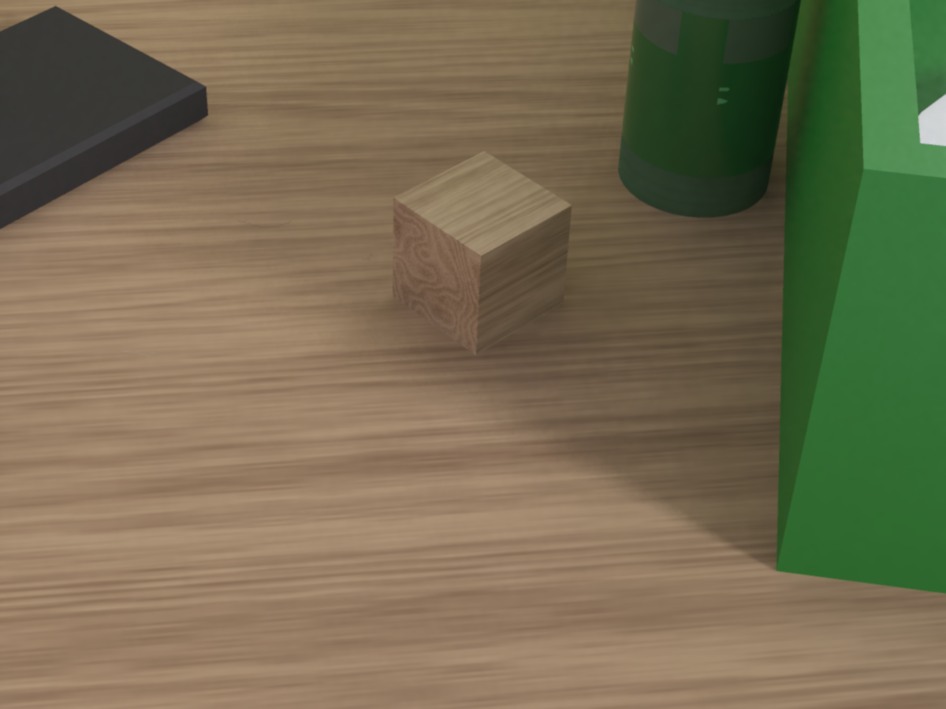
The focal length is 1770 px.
### The spot at pixel <382, 45> is how far from the camera? Answer in a sentence.
In camera coordinates, the spot at pixel <382, 45> has a depth of 61.7 cm.

### Let me know the depth of the spot at pixel <9, 704>. Answer in a sentence.
The depth of the spot at pixel <9, 704> is 39.6 cm.

### What's the distance to the spot at pixel <169, 35> from the camera position? Answer in a sentence.
In camera coordinates, the spot at pixel <169, 35> has a depth of 61.7 cm.

